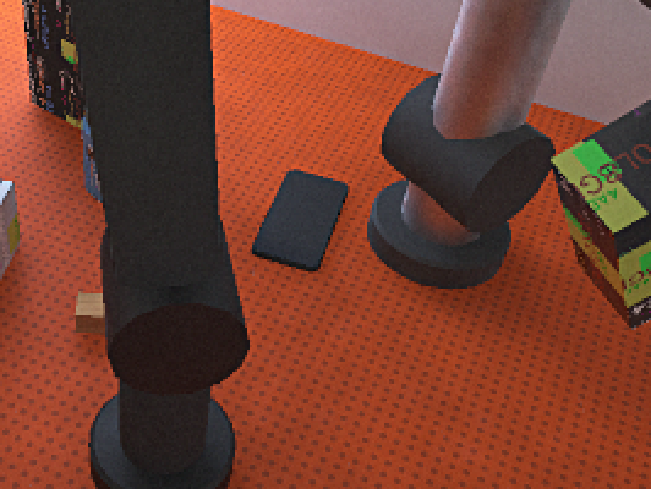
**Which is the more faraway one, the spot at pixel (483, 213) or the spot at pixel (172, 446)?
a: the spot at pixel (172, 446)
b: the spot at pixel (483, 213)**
b

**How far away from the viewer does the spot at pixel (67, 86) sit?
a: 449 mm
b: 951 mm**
b

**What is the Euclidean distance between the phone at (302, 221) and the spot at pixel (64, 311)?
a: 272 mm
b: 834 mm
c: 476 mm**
a

